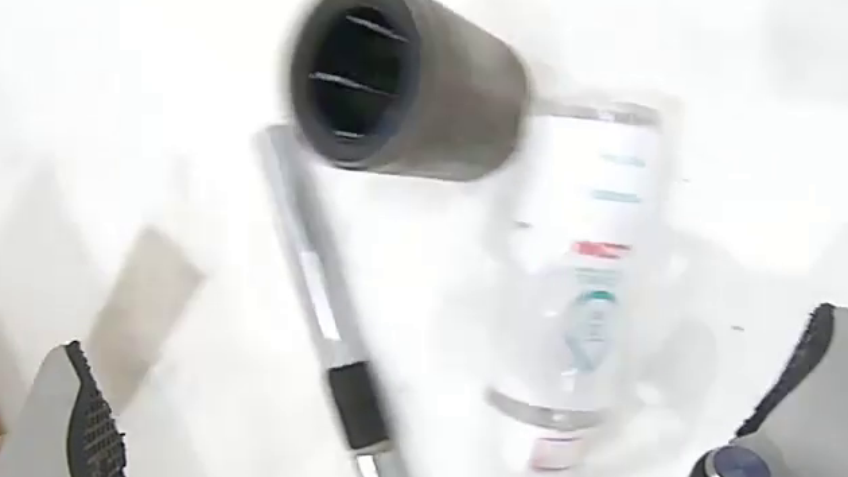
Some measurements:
The white bottle at (584, 206) measures 3.7 cm across.
Measured along its longest side, the white bottle at (584, 206) is about 11.0 cm.
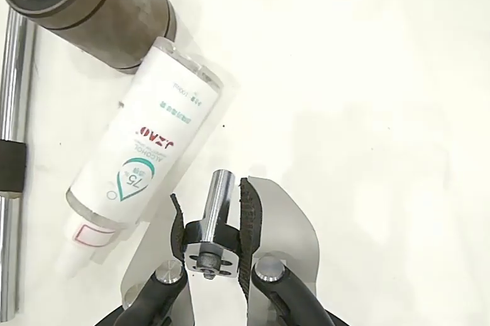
The white plastic bottle at (174, 91) measures 3.4 cm across.
